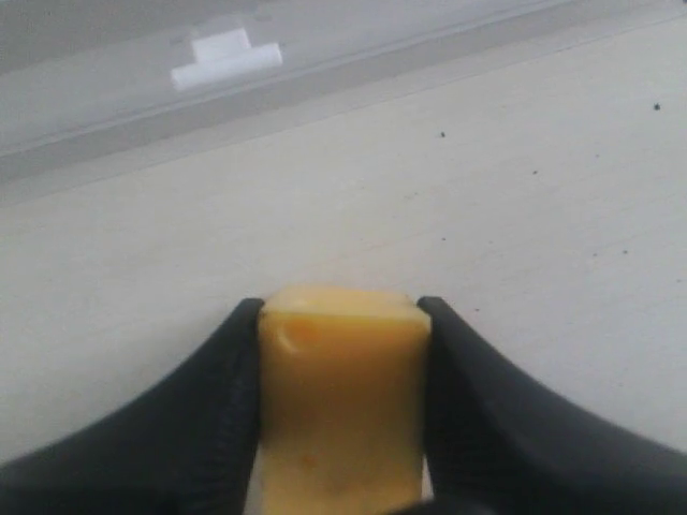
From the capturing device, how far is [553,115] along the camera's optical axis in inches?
6.84

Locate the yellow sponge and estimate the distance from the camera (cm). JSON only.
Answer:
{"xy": [341, 396], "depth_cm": 10.1}

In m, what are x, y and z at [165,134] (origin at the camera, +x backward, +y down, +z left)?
(-0.178, -0.033, 0.059)

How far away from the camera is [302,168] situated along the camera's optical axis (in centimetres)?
17.2

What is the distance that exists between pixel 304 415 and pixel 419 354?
25mm

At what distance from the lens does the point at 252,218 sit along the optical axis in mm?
165

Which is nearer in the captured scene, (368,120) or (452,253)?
(452,253)

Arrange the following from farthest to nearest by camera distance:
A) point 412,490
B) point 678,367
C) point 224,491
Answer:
point 678,367
point 412,490
point 224,491

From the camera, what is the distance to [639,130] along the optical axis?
0.555 feet

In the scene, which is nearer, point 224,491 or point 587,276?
point 224,491

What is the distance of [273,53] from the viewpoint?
14.8 cm

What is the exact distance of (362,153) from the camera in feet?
0.566

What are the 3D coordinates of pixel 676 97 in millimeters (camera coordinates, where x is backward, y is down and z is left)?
(-174, -45, -109)

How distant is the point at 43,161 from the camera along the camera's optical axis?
17.4 centimetres

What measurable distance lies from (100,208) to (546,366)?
141 mm

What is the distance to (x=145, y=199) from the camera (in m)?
0.171
